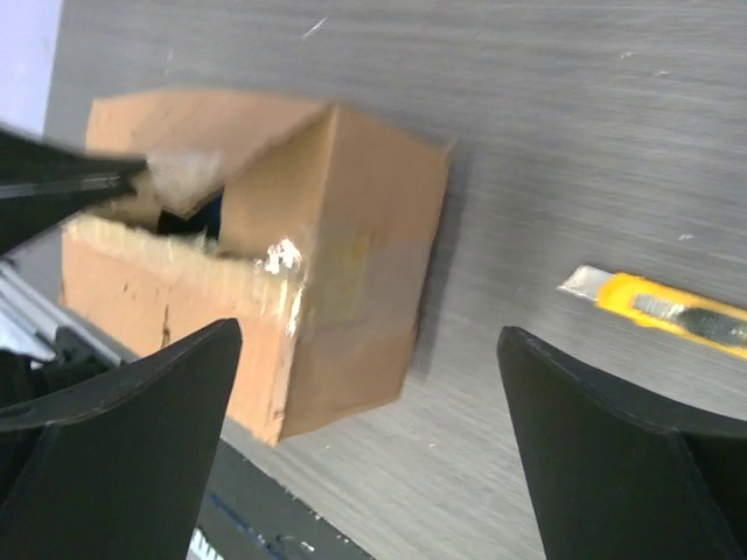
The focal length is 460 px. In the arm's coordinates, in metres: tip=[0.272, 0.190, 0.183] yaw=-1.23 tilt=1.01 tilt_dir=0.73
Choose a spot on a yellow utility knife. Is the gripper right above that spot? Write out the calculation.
Yellow utility knife: pixel (706, 321)
Spot straight below the gripper: (506, 314)
Error right in the image ≈ 0.106 m
Error up in the image ≈ 0.000 m
Image right, in the arm's axes = (cos(yaw), sin(yaw)) = (cos(-1.23), sin(-1.23)) = (0.334, -0.942)
Image up, in the arm's axes = (-sin(yaw), cos(yaw)) = (0.942, 0.334)
Move = error right × image right + error up × image up = 0.106 × (0.334, -0.942) + 0.000 × (0.942, 0.334) = (0.035, -0.100) m
Target = tip + move = (0.272, 0.190) + (0.035, -0.100) = (0.307, 0.090) m
Length of the move = √(0.035² + (-0.100)²) = 0.106 m
Lined up (within 0.02 m)? 0.106 ≥ 0.02, so no
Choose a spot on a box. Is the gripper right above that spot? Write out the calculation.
Box: pixel (318, 259)
Spot straight below the gripper: (506, 314)
Error right in the image ≈ -0.048 m
Error up in the image ≈ 0.029 m
Image right, in the arm's axes = (cos(yaw), sin(yaw)) = (cos(-1.23), sin(-1.23)) = (0.334, -0.942)
Image up, in the arm's axes = (-sin(yaw), cos(yaw)) = (0.942, 0.334)
Move = error right × image right + error up × image up = -0.048 × (0.334, -0.942) + 0.029 × (0.942, 0.334) = (0.011, 0.055) m
Target = tip + move = (0.272, 0.190) + (0.011, 0.055) = (0.283, 0.245) m
Length of the move = √(0.011² + 0.055²) = 0.056 m
Lined up (within 0.02 m)? 0.056 ≥ 0.02, so no
